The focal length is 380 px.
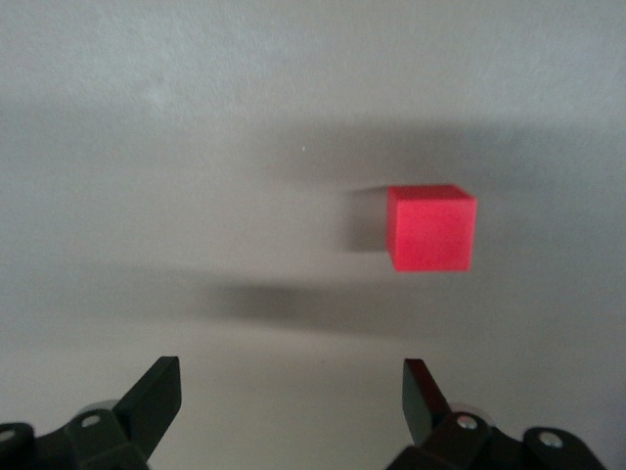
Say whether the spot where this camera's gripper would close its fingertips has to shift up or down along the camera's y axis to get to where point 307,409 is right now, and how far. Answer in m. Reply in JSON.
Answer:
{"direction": "down", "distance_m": 0.036}

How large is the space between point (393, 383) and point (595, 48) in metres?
0.186

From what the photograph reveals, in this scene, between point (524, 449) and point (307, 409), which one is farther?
point (307, 409)

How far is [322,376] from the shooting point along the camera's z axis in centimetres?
21.1

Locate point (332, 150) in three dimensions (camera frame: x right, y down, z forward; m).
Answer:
(0.007, -0.040, 0.172)

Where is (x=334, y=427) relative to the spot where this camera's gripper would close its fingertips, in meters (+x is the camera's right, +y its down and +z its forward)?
(0.021, 0.049, 0.058)

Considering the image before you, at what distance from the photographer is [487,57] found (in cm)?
16.2

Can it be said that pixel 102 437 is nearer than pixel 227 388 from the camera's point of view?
Yes

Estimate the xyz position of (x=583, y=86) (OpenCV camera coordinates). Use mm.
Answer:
(117, -67, 165)

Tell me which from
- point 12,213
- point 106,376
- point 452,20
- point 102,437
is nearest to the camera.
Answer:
point 102,437

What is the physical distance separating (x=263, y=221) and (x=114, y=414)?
99 mm

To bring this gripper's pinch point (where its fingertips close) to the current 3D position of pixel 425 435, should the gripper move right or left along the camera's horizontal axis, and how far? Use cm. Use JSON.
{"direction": "right", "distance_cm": 4.4}

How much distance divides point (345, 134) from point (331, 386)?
0.137 m

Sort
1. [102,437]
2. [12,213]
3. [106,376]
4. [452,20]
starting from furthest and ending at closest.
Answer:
1. [106,376]
2. [12,213]
3. [452,20]
4. [102,437]

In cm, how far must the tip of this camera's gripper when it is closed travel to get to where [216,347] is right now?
6.0

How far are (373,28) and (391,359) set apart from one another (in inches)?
6.38

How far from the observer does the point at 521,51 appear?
0.530ft

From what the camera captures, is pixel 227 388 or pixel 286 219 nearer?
pixel 286 219

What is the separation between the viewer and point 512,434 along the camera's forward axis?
0.221 meters

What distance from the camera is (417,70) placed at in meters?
0.163

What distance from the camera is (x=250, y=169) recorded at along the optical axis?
0.176 meters

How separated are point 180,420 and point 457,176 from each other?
0.668 ft

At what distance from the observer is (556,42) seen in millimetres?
160

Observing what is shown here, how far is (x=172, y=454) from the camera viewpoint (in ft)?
0.753

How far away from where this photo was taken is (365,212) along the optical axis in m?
0.180

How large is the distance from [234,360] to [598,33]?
23.0cm

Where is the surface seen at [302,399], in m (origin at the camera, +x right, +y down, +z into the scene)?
(-0.008, 0.092, 0.216)
